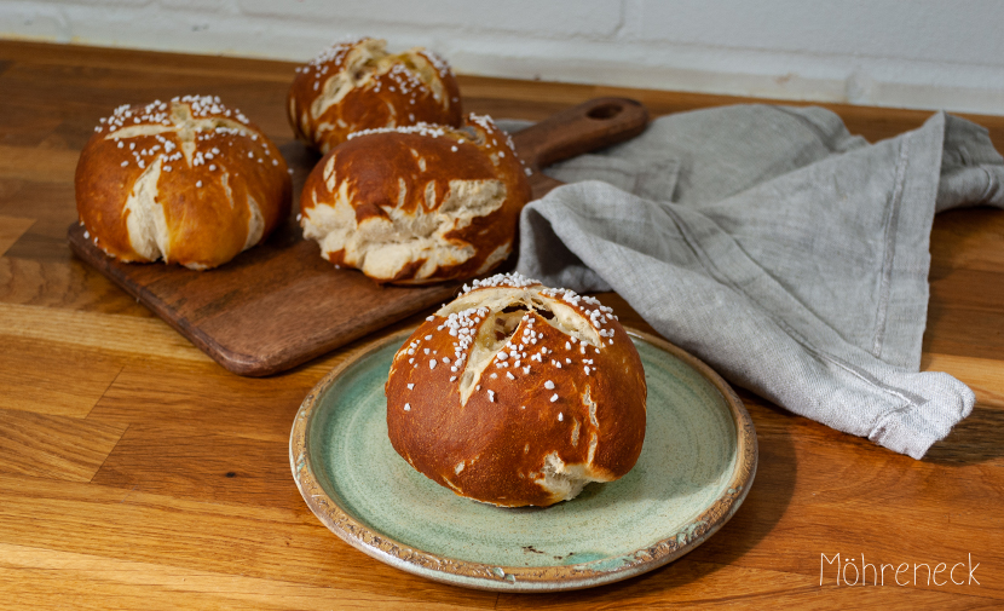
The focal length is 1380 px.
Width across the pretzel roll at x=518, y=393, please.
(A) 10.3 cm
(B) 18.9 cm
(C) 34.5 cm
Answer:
(A)
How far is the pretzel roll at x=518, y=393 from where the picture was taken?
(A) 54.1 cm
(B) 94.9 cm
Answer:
(A)
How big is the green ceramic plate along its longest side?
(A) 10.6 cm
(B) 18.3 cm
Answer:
(B)
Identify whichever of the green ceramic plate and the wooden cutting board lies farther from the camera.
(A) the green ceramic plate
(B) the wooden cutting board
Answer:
(B)
